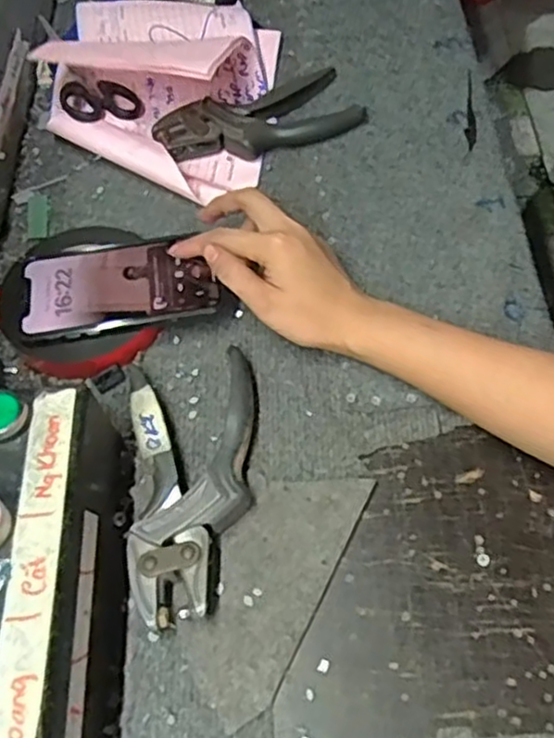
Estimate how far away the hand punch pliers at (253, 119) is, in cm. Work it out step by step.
Opposite edges: (169, 155), (362, 107)
Real size parallel to the image plane ≈ 17.1 cm
Apparent size = sqrt((362 - 169)^2 + (155 - 107)^2) = 199 px
Focal length ≈ 730 px
Distance from the camera = focal length * real size / apparent size = 730 * 17.1 / 199 = 62.7 cm
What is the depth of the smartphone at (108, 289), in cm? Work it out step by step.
Opposite edges: (21, 321), (219, 285)
Real size parallel to the image plane ≈ 14.3 cm
Apparent size = sqrt((219 - 21)^2 + (321 - 285)^2) = 201 px
Distance from the camera = focal length * real size / apparent size = 730 * 14.3 / 201 = 51.9 cm
